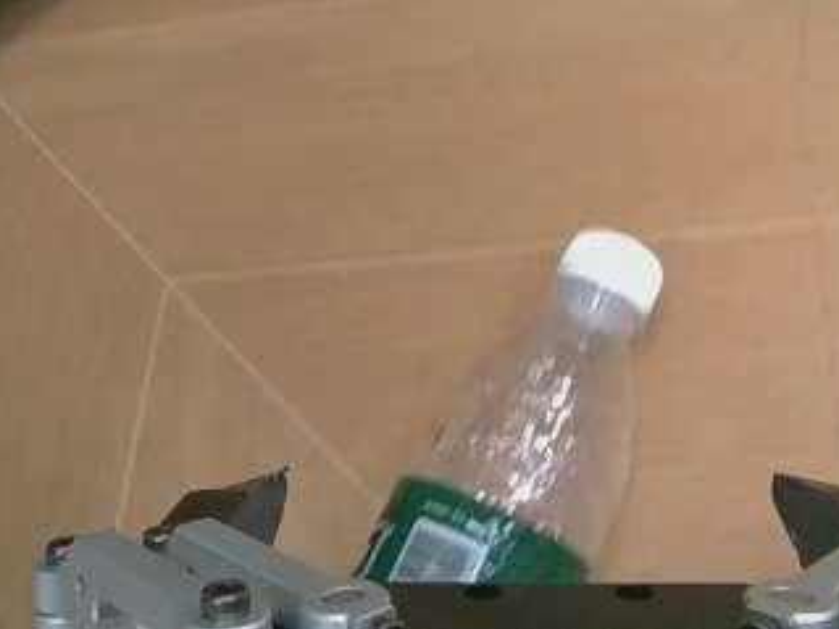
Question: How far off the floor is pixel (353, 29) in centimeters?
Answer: 0.0 cm.

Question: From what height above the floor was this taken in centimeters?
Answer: 30.9 cm.

